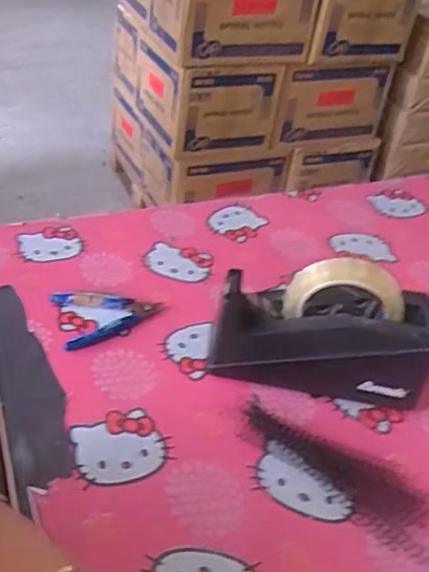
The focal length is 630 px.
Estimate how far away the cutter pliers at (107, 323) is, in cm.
67.4
